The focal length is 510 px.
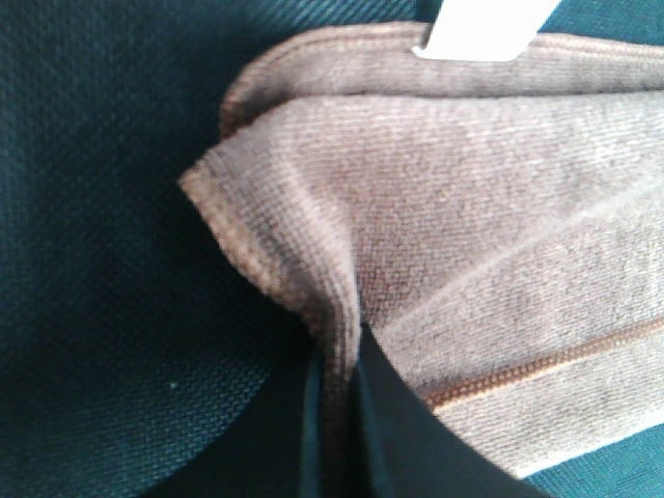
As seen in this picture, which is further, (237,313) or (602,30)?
(602,30)

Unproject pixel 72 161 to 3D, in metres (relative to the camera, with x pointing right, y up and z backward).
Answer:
(-0.050, 0.013, -0.100)

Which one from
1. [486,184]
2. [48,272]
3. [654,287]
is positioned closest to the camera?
[48,272]

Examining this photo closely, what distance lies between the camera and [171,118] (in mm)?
106

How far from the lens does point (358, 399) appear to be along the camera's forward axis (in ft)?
0.278

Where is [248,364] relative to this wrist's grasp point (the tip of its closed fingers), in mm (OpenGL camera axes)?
(-19, -1, -1)

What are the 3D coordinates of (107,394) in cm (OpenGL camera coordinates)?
(-4.7, -3.6, -11.0)

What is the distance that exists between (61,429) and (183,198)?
54 millimetres

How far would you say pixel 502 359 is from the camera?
0.469 ft

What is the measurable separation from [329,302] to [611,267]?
101mm

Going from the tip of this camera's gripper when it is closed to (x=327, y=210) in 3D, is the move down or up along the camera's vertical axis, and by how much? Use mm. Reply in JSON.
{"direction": "up", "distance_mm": 35}

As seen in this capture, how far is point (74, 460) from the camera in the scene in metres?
0.109

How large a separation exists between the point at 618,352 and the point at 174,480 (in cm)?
14.6

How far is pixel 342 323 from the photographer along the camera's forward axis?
0.101 metres

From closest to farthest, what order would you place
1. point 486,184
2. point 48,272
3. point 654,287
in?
point 48,272
point 486,184
point 654,287

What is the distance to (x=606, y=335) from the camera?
0.517ft

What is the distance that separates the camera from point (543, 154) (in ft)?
0.429

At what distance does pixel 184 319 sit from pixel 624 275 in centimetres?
13.0

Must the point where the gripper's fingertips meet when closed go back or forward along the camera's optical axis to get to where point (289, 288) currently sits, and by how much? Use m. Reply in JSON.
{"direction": "back", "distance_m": 0.019}

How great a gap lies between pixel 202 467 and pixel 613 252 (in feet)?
0.449

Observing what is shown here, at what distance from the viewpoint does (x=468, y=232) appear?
125 millimetres

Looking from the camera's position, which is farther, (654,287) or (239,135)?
(654,287)

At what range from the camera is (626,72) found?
0.482 ft

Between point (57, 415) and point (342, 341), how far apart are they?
0.061 m

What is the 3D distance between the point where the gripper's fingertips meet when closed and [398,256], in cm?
2.9

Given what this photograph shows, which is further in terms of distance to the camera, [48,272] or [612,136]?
[612,136]

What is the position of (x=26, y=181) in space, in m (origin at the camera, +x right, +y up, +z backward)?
(-0.057, 0.009, -0.098)
